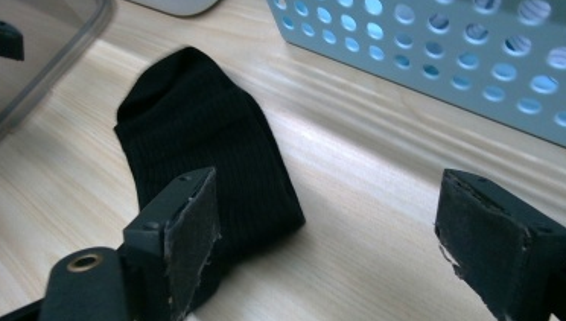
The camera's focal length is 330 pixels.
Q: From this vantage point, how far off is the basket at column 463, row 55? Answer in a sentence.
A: The basket at column 463, row 55 lies at roughly 13.9cm from the camera.
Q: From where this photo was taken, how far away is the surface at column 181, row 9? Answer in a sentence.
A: The depth of the surface at column 181, row 9 is 25.5cm.
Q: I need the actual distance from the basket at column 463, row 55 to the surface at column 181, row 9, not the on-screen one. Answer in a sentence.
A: The basket at column 463, row 55 and the surface at column 181, row 9 sit about 20.4cm from each other.
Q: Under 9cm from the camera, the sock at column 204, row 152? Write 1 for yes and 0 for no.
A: 0
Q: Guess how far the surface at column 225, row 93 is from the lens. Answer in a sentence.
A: The distance from the camera to the surface at column 225, row 93 is 20.6cm.
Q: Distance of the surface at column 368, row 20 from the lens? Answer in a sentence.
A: Along the camera's viewing axis, the surface at column 368, row 20 is 15.6cm out.
